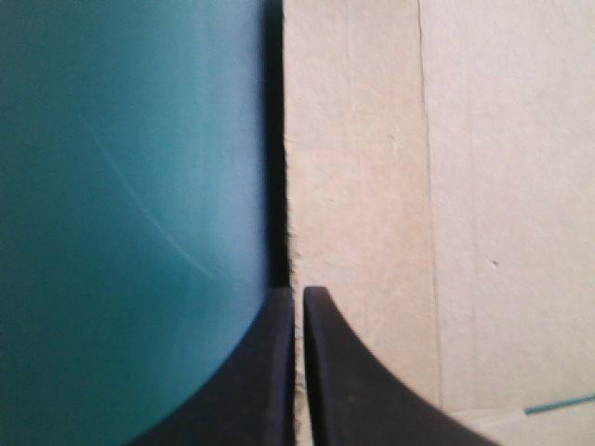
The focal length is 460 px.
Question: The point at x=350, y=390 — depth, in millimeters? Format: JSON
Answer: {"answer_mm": 72}

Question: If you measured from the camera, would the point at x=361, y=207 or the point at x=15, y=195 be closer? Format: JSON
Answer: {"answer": "point at x=15, y=195"}

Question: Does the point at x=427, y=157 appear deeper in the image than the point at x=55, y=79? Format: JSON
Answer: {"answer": true}

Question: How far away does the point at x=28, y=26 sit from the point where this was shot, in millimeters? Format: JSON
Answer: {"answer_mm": 224}

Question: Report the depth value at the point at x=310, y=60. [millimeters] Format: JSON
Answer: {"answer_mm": 253}

